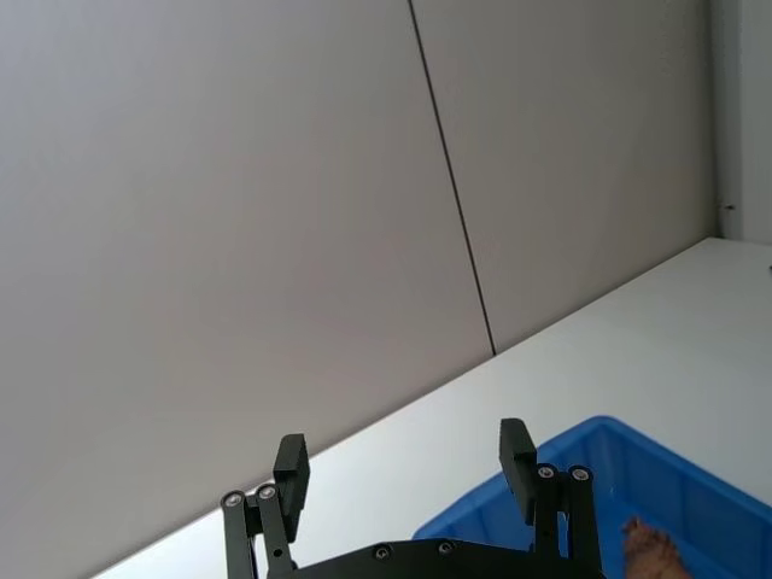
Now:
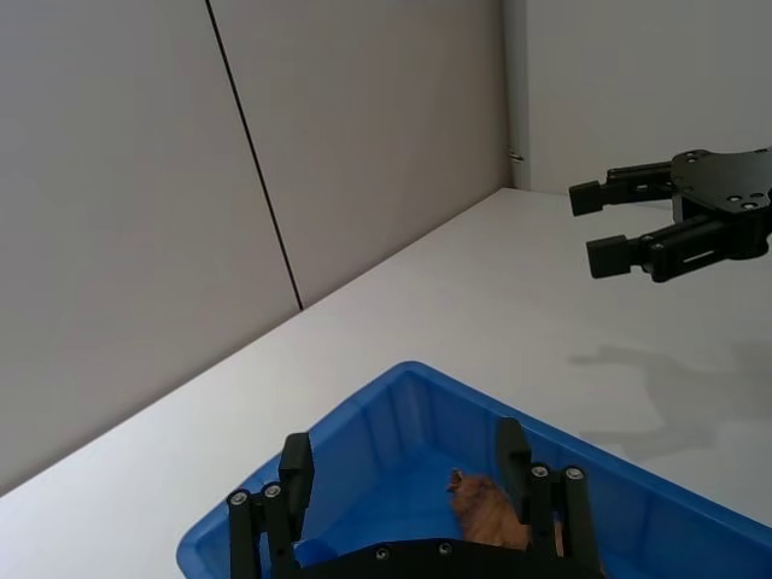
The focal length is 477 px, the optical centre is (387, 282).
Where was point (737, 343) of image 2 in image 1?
out of view
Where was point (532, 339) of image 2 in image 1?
[742, 407]
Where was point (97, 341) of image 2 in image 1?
[337, 370]
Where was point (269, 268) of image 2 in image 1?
[469, 316]
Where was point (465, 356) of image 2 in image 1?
[661, 416]
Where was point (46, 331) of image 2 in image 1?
[306, 359]
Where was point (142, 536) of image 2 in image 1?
[370, 530]
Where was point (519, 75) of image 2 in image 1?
[732, 120]
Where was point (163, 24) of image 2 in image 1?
[399, 125]
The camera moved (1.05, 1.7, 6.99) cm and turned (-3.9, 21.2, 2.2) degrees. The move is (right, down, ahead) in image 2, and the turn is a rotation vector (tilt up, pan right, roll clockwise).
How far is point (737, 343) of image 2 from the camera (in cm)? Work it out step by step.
In image 1: out of view, so can't triangulate
Depth by eye: about 39.3 cm
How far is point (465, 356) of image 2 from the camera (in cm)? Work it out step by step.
In image 1: (661, 416)
Lens distortion: small
Corrected for the turn = (661, 416) rotated by (3.9, -21.2, -2.2) degrees = (461, 361)
Disparity in y = 361 - 356 = 5 px, too small to triangulate
Depth by eye: about 43.6 cm
